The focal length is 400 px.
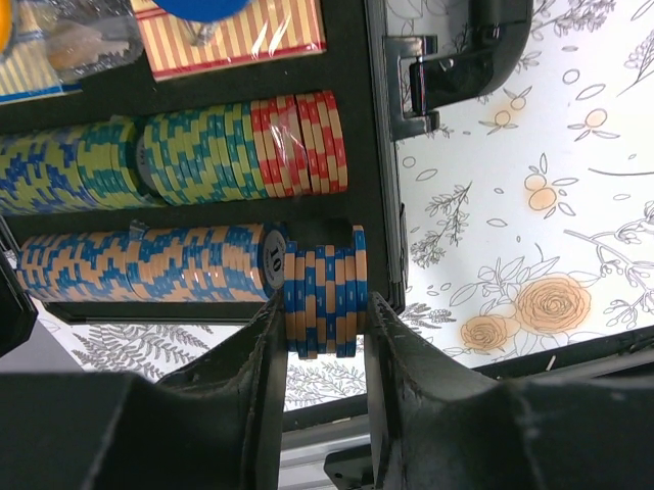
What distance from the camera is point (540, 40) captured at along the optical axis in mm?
171

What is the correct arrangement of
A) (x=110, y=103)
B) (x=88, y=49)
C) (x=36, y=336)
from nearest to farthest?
(x=88, y=49) < (x=110, y=103) < (x=36, y=336)

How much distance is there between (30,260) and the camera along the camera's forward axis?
19.9 cm

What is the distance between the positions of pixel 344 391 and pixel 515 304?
133 millimetres

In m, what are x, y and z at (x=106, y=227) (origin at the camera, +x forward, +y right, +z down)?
(0.196, -0.111, -0.009)

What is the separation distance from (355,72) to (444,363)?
0.349 ft

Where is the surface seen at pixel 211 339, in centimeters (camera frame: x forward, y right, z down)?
(29.0, -8.9, 6.8)

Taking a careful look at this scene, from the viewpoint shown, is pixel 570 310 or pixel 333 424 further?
pixel 333 424

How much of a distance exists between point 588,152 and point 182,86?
18.2cm

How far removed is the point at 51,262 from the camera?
0.643 ft

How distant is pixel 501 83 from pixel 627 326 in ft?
0.517

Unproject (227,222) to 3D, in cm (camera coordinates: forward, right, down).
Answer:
(18.1, -4.8, -1.1)

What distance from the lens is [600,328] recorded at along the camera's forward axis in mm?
226

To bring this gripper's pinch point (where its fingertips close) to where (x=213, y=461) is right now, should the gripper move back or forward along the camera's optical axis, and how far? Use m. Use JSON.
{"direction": "back", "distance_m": 0.095}

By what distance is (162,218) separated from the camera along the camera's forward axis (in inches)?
7.35

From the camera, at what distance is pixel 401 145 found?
202mm

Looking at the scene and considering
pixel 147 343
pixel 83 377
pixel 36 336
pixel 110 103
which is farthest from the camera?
pixel 36 336

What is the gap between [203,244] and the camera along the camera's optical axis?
0.582 feet

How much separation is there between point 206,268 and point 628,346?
248 mm

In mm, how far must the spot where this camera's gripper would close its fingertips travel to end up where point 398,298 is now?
45

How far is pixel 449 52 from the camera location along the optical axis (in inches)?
7.04

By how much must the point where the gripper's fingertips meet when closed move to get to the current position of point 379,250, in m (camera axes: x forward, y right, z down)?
(0.024, 0.022, -0.018)

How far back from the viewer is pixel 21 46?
0.152 meters

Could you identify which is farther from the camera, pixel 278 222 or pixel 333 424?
pixel 333 424

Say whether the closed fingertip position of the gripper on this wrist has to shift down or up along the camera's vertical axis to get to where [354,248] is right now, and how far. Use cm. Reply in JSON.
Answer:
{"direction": "up", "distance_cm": 1.9}

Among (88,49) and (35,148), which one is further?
(35,148)

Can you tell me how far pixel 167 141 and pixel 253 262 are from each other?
59mm
